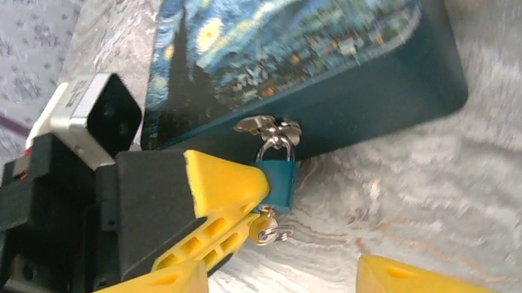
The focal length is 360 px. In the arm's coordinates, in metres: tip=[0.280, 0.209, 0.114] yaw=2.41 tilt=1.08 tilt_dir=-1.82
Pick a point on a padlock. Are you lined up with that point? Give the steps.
Padlock: pixel (278, 181)
Spot straight below the gripper: (427, 289)
Gap right in the image ≈ -0.045 m
Gap up in the image ≈ 0.050 m
Image right, in the arm's axes = (cos(yaw), sin(yaw)) = (cos(2.41), sin(2.41)) = (-0.744, 0.668)
Image up, in the arm's axes = (-sin(yaw), cos(yaw)) = (-0.668, -0.744)
Move = gap right × image right + gap up × image up = -0.045 × (-0.744, 0.668) + 0.050 × (-0.668, -0.744) = (0.000, -0.067) m
New position = tip + move = (0.280, 0.209) + (0.000, -0.067) = (0.280, 0.142) m
Length of the move = √(0.000² + (-0.067)²) = 0.067 m
Lined up (within 0.02 m)? 0.067 ≥ 0.02, so no
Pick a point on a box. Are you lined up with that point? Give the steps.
Box: pixel (295, 20)
Spot straight below the gripper: (427, 289)
Gap right in the image ≈ -0.008 m
Gap up in the image ≈ 0.109 m
Image right, in the arm's axes = (cos(yaw), sin(yaw)) = (cos(2.41), sin(2.41)) = (-0.744, 0.668)
Image up, in the arm's axes = (-sin(yaw), cos(yaw)) = (-0.668, -0.744)
Move = gap right × image right + gap up × image up = -0.008 × (-0.744, 0.668) + 0.109 × (-0.668, -0.744) = (-0.067, -0.086) m
New position = tip + move = (0.280, 0.209) + (-0.067, -0.086) = (0.213, 0.123) m
Length of the move = √((-0.067)² + (-0.086)²) = 0.109 m
Lined up (within 0.02 m)? 0.109 ≥ 0.02, so no
